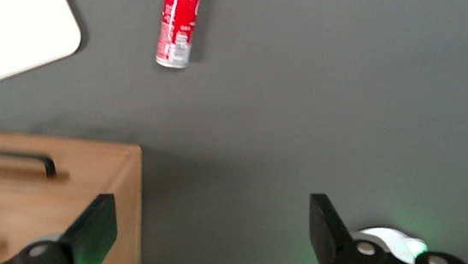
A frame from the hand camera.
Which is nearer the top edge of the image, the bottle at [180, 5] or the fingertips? the bottle at [180, 5]
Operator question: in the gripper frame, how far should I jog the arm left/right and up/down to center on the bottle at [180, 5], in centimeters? 6.5 cm left, 13.0 cm up
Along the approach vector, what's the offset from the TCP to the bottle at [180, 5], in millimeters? 351 mm
